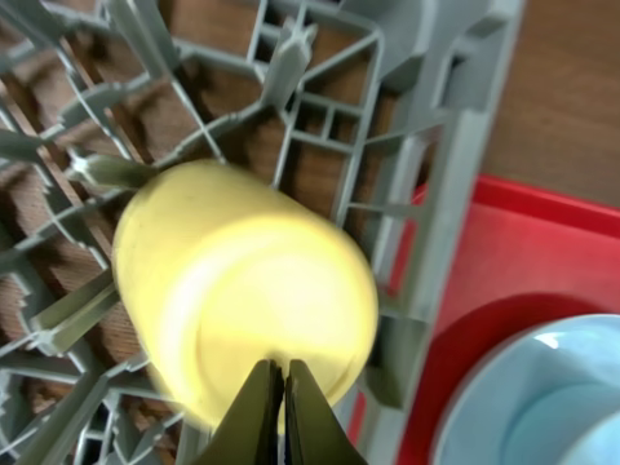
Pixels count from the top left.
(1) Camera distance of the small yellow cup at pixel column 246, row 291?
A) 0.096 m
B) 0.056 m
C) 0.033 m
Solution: A
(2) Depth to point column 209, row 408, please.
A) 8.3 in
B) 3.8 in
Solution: B
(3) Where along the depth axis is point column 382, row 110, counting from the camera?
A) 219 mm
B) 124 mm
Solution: A
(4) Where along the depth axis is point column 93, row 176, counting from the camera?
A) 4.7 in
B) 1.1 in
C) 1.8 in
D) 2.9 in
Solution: A
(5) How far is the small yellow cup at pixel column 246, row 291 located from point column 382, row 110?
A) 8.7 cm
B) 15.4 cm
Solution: B
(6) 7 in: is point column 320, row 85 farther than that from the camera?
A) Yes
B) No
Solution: A
